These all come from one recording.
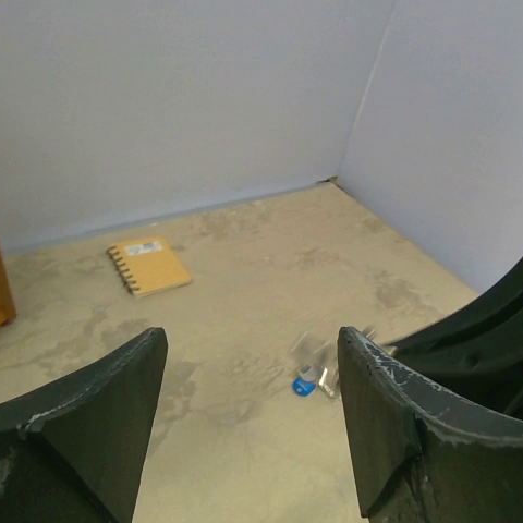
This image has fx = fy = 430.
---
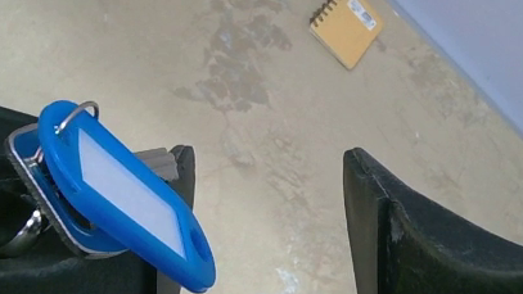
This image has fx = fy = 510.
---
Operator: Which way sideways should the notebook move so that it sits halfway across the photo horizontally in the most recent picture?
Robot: Left.
